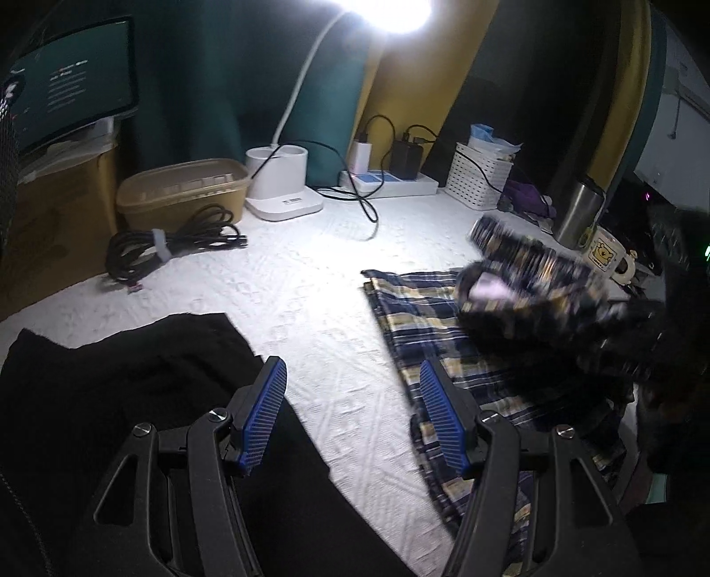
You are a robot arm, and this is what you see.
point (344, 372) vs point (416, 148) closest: Point (344, 372)
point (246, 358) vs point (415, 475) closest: Point (415, 475)
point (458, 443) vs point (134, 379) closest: Point (458, 443)
